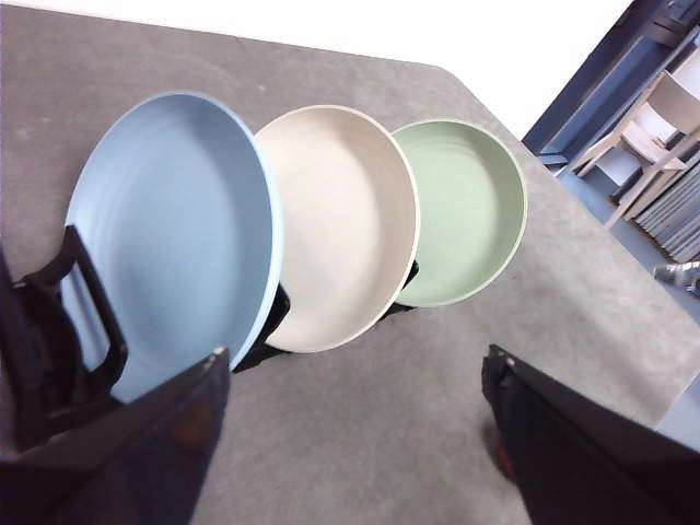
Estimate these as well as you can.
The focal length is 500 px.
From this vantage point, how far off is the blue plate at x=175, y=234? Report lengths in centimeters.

35.7 centimeters

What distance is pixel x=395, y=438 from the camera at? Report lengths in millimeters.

428 millimeters

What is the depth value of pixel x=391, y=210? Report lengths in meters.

0.377 meters

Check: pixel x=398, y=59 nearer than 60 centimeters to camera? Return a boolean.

false

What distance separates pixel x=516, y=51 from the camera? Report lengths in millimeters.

1159 millimeters

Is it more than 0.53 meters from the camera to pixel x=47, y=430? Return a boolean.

false

